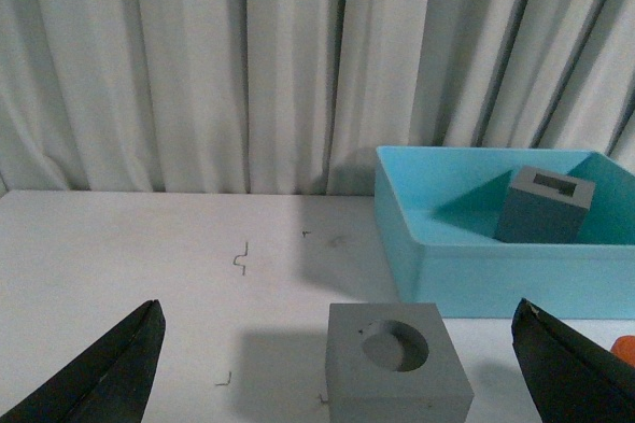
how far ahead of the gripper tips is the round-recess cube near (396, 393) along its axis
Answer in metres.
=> 0.108 m
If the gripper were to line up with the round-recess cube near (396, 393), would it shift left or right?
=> right
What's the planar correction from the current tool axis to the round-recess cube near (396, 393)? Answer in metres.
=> right: 0.062 m, down: 0.175 m
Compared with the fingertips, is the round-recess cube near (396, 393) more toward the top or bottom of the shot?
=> bottom
